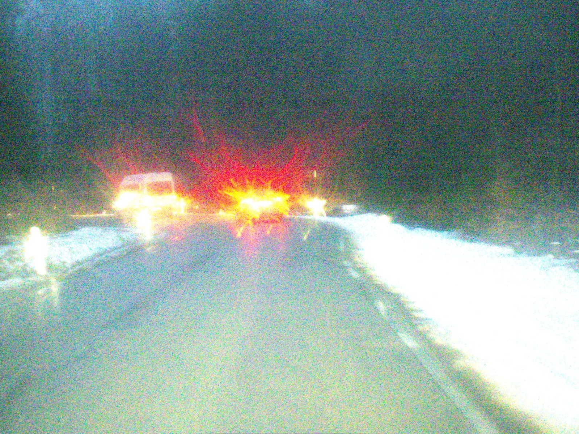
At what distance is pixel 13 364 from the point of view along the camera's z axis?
11033 millimetres

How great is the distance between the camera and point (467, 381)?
10029mm

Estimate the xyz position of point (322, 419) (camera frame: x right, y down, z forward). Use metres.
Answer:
(0.22, 1.35, 8.29)

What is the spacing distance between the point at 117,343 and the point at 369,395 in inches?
159

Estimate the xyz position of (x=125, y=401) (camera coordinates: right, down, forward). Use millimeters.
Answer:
(-1157, 1300, 8751)

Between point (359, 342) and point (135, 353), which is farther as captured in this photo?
point (359, 342)

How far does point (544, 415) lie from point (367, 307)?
25.0 ft

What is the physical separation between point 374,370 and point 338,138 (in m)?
54.7

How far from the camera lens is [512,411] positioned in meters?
8.95

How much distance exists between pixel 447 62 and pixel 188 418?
32.4 meters

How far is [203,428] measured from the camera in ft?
26.1

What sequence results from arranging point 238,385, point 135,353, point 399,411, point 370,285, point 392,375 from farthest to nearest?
point 370,285
point 135,353
point 392,375
point 238,385
point 399,411

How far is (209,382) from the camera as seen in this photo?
980cm

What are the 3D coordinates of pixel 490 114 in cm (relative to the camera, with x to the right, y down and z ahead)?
(640, -324, 3956)

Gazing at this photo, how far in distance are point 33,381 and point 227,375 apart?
5.09 ft

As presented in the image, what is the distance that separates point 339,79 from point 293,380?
2200 inches

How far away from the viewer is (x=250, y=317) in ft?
48.0

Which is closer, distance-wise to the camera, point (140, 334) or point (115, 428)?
point (115, 428)

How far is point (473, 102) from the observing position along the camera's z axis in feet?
128

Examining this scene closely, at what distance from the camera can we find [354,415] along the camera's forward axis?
837 centimetres

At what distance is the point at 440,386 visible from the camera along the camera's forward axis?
31.3 feet

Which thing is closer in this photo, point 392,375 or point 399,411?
point 399,411

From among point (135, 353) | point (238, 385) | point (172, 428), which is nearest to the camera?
point (172, 428)
